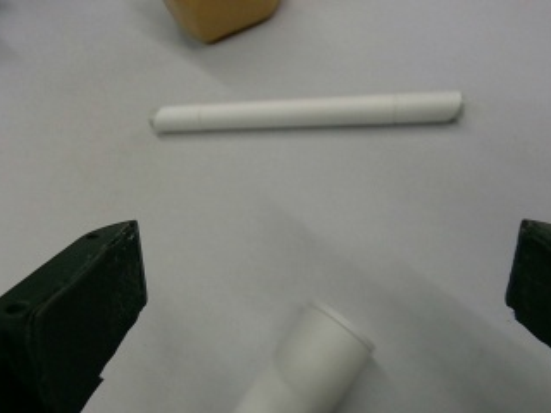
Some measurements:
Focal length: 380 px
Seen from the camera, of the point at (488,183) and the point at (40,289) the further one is the point at (488,183).
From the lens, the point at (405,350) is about 12.0 centimeters away.
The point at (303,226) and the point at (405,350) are 5.8 centimeters apart.
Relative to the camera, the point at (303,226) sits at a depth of 15.0 centimeters.
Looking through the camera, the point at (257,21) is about 22.0 centimeters away.
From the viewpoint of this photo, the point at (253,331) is 13.3 centimeters away.
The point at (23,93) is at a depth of 23.5 centimeters.
